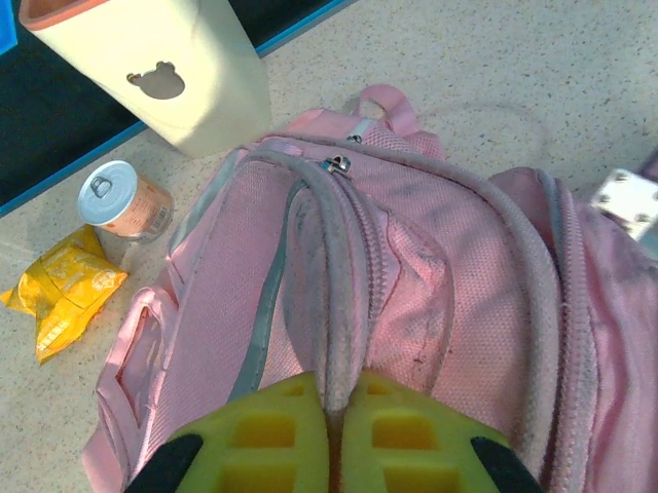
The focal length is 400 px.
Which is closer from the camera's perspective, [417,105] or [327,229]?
[327,229]

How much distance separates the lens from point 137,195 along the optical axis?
0.412 m

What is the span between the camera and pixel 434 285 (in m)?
0.108

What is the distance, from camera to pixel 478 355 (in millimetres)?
100

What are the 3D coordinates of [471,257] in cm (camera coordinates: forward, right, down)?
(11.0, 3.9, 0.3)

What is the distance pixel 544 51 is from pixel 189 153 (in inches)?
15.56

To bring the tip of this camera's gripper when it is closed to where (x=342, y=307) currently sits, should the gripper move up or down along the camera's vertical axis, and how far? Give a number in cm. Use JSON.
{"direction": "up", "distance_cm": 2.2}

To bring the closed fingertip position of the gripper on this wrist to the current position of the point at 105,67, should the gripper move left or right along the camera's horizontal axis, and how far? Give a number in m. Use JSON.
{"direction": "left", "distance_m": 0.195}

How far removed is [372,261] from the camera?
9.3 centimetres

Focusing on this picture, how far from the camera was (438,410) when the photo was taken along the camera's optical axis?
0.070m

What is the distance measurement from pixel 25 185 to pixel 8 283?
0.159 metres

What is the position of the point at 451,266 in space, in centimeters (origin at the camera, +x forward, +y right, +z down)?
(11.1, 3.4, 0.6)

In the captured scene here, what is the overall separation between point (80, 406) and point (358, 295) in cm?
44.9

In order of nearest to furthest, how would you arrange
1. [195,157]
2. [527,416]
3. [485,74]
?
[527,416], [485,74], [195,157]

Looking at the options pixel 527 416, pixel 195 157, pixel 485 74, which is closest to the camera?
pixel 527 416

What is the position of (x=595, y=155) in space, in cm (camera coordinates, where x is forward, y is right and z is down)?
(34.1, 23.0, -7.8)

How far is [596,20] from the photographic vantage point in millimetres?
384

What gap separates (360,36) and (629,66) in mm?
274

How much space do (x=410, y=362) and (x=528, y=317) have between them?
1.22 inches

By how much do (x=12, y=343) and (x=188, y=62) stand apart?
39.1 centimetres

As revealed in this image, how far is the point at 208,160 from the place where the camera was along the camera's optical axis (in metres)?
0.474

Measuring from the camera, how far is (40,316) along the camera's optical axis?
1.359 feet

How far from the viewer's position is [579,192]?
1.098 feet

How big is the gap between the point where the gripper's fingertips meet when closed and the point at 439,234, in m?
0.054

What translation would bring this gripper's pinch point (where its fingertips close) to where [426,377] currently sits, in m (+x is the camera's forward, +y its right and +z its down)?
(0.008, 0.023, -0.001)

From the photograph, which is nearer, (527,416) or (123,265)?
(527,416)

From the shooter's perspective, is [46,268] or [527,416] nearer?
[527,416]
